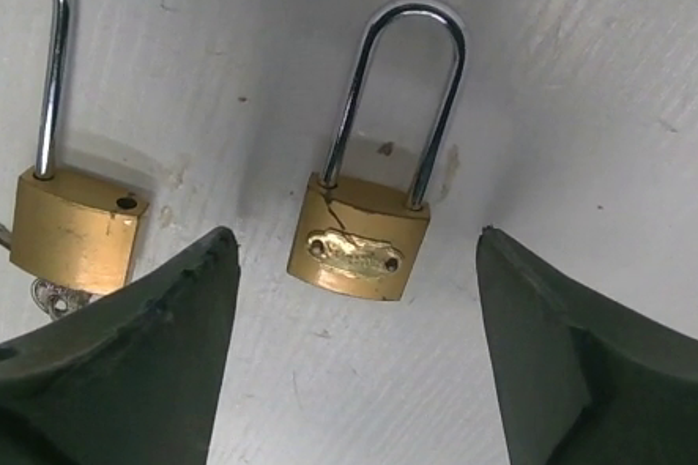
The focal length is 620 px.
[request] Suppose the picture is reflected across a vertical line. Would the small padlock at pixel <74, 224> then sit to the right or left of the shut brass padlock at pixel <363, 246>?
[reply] Right.
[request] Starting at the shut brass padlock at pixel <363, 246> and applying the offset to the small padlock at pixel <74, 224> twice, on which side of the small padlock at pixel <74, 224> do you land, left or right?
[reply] Left.
